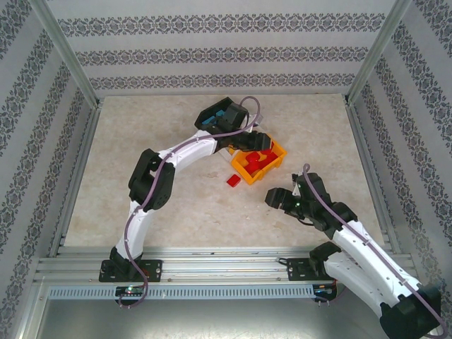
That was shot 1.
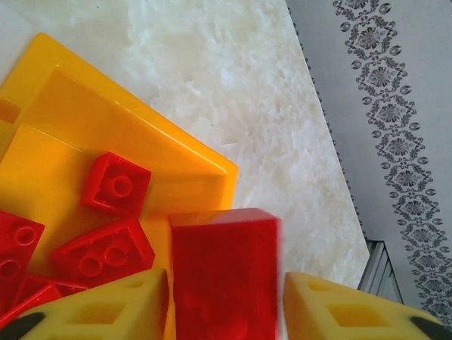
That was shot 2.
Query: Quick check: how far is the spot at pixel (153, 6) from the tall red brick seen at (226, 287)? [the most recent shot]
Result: 24.8 centimetres.
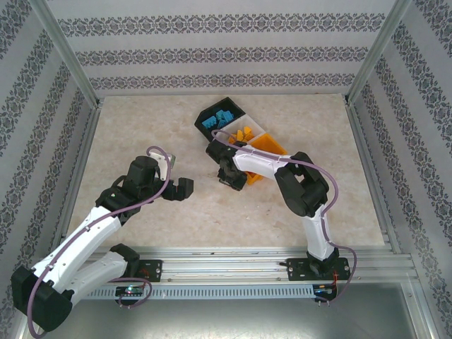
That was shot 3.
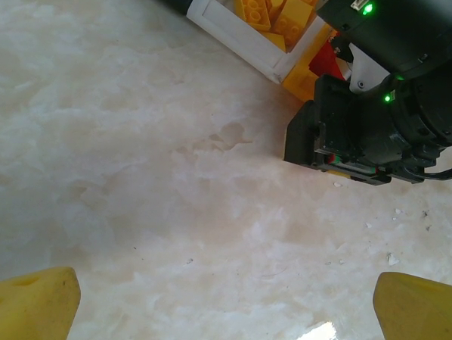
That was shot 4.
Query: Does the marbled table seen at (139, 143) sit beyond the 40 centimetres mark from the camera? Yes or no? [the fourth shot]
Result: No.
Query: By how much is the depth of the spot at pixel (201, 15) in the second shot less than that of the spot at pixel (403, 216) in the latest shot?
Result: 4.7 centimetres.
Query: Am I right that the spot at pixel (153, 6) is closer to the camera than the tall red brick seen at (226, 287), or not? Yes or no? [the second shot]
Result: No.
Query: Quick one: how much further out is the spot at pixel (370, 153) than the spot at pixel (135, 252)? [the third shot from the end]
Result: 34.0 centimetres.
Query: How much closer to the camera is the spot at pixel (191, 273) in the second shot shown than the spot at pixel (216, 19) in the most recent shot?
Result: 22.5 centimetres.
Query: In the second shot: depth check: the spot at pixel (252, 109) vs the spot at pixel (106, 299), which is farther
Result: The spot at pixel (252, 109).
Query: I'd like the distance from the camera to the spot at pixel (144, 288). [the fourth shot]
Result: 23.4 centimetres.
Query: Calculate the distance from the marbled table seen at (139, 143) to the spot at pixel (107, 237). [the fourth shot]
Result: 8.8 centimetres.
